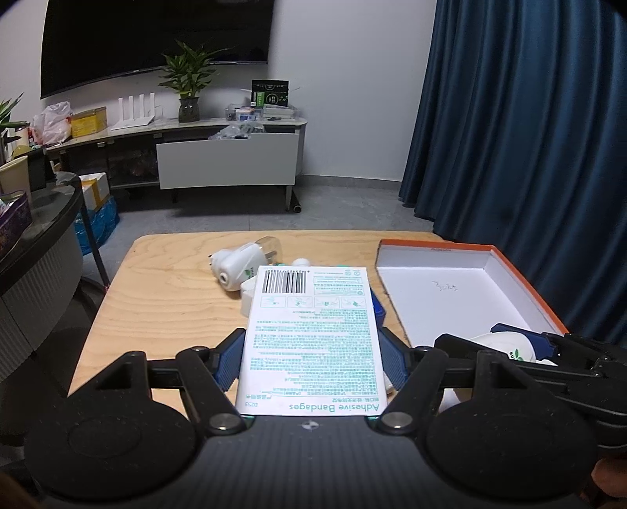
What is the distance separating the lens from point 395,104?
1480 millimetres

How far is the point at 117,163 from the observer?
1119 millimetres

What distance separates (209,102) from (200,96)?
6.3 cm

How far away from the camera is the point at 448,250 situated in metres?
0.432

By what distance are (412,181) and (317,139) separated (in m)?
0.606

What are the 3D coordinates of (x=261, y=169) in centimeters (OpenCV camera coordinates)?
(-21.4, -42.6, 116.0)

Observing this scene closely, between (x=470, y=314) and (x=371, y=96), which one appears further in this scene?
(x=371, y=96)

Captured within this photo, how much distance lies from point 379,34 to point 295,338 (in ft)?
5.725

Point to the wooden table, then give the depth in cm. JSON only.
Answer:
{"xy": [164, 297], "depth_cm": 33.5}

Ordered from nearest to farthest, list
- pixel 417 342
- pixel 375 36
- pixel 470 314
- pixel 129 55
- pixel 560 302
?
pixel 417 342
pixel 470 314
pixel 560 302
pixel 129 55
pixel 375 36

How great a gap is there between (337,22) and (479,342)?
168.7 cm

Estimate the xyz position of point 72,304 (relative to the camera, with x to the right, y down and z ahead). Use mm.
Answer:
(-854, 117, 771)

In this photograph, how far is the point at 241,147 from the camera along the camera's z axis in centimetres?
108.1

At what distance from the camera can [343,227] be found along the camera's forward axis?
1.357 meters

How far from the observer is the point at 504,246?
42.00 inches

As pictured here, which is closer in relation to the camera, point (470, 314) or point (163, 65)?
point (470, 314)

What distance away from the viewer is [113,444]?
0.142 feet

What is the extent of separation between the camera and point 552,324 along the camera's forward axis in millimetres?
303
